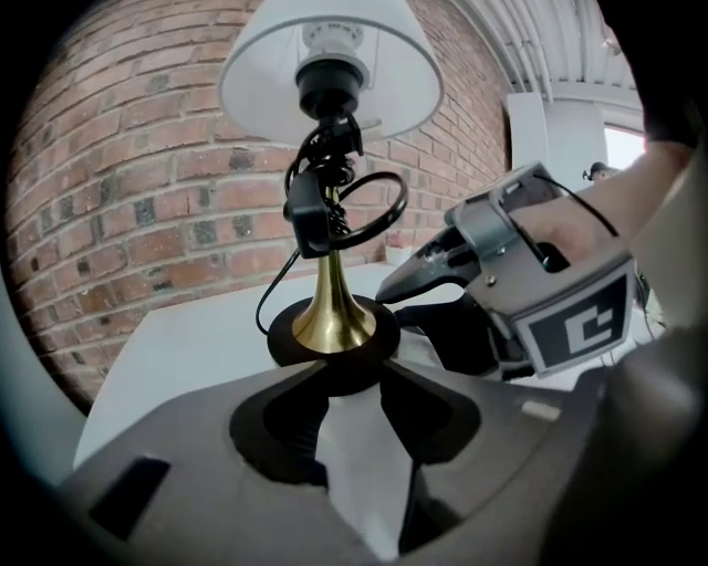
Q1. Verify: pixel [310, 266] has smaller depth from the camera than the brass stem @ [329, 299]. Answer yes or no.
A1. No

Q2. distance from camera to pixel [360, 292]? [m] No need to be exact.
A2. Around 0.28 m

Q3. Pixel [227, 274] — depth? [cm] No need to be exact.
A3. Around 26 cm

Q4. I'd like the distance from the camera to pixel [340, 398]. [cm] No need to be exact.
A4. Around 12 cm

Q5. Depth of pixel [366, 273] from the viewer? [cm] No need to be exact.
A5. Around 36 cm

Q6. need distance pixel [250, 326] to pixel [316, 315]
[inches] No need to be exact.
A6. Around 5 in

